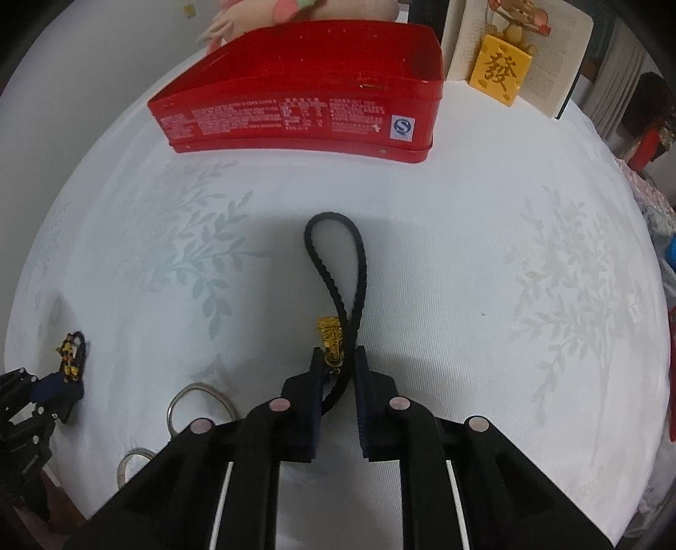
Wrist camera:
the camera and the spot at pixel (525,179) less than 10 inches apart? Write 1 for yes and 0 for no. 1
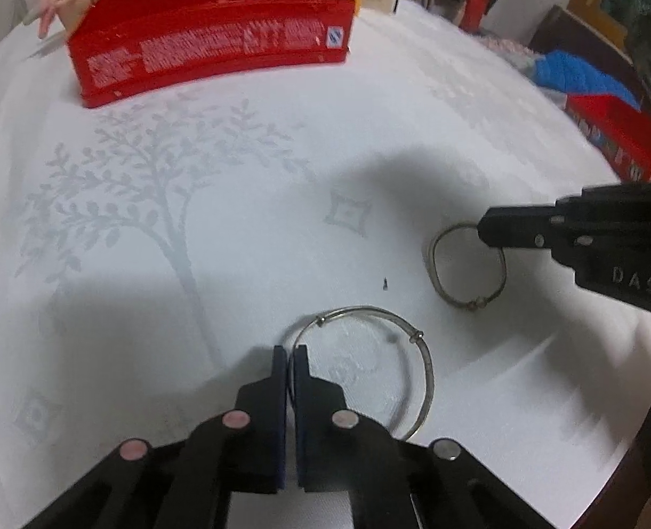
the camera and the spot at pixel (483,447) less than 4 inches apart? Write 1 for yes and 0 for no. 0
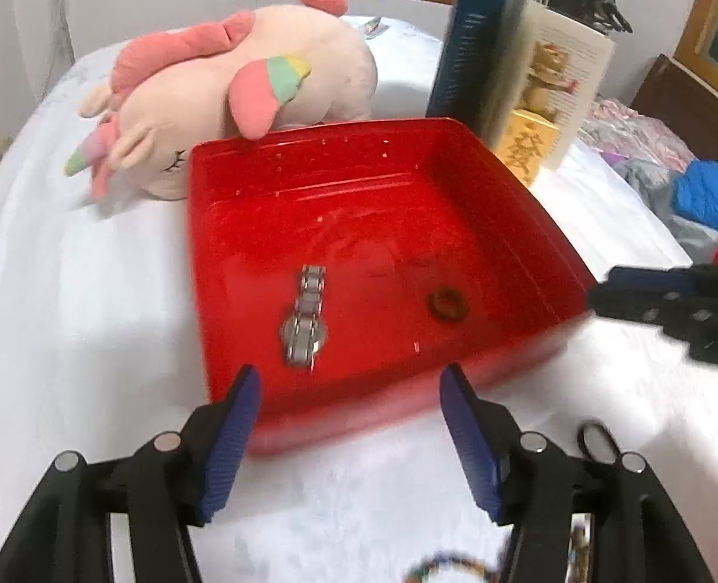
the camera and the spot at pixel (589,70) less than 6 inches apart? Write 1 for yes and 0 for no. 0
